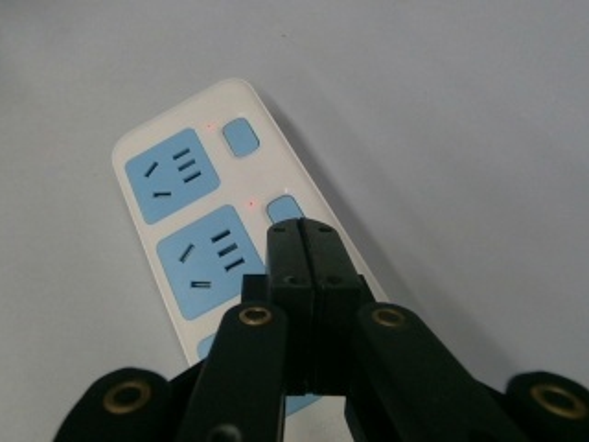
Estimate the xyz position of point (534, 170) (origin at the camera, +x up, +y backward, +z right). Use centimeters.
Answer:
(2.1, -17.1, 9.7)

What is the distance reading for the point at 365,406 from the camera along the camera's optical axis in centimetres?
6.7

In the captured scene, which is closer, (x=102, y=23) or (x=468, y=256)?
(x=468, y=256)

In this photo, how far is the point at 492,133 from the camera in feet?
0.59

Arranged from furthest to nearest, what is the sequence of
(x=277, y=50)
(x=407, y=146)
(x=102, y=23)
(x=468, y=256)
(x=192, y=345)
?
(x=102, y=23)
(x=277, y=50)
(x=407, y=146)
(x=468, y=256)
(x=192, y=345)

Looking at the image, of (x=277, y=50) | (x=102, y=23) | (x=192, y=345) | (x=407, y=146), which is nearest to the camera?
(x=192, y=345)

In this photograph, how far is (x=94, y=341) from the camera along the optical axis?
0.558ft

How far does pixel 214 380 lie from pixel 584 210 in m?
0.16

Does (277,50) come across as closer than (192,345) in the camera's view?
No

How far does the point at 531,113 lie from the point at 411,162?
5.4cm

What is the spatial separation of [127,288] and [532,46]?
0.704 ft

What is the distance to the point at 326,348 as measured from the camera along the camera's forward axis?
0.245 ft

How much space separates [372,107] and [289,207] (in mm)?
75

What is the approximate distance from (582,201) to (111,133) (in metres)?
0.22

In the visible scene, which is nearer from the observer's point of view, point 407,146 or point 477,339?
point 477,339

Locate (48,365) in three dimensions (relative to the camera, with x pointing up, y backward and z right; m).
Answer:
(-0.065, -0.169, -0.110)

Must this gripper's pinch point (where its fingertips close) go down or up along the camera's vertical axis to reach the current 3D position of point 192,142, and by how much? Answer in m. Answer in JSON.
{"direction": "up", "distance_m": 0.039}

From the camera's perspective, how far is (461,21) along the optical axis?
202 mm

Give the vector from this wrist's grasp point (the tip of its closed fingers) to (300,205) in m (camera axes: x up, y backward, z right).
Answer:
(0.012, -0.035, 0.004)

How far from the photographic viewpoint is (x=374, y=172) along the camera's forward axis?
18.0 centimetres

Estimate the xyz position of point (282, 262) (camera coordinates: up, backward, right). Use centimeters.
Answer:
(-0.8, -8.1, -0.3)

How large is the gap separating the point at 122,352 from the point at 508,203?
0.564 feet

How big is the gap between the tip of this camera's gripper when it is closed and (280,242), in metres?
0.02

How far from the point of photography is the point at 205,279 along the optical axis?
0.468 ft

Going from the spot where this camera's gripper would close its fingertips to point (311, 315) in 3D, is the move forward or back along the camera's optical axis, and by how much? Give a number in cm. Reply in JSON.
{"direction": "back", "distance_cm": 3.9}

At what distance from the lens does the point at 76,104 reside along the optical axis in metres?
0.22

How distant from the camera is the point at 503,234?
0.16 m
